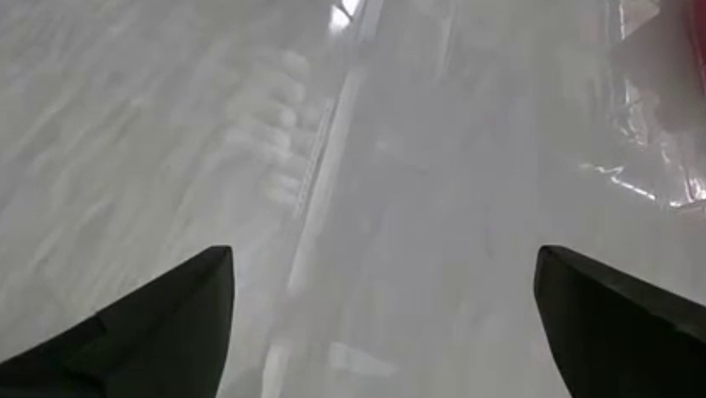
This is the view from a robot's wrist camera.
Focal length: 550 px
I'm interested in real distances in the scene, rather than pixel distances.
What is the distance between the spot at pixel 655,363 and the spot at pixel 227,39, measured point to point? approx 18.4 centimeters
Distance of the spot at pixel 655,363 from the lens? Approximately 7.5 centimeters.
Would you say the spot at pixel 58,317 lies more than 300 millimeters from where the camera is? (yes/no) no
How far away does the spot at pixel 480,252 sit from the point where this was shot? It's 23.0 centimeters away.
